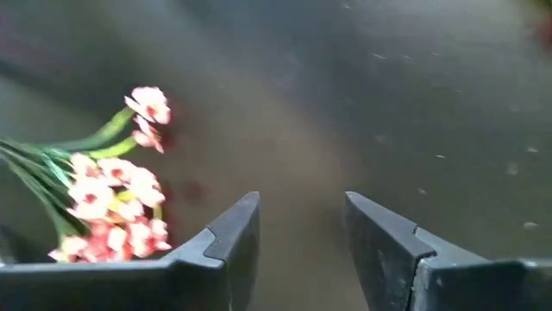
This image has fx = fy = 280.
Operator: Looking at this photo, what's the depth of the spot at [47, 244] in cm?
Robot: 29.4
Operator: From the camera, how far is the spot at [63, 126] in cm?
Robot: 31.2
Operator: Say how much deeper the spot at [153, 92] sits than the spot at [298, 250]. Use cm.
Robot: 3.8
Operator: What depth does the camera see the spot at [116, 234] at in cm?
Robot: 24.6
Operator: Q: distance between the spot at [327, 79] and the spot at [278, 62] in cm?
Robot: 4.9
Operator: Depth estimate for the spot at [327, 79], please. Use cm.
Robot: 24.4
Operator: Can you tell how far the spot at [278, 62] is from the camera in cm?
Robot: 25.7
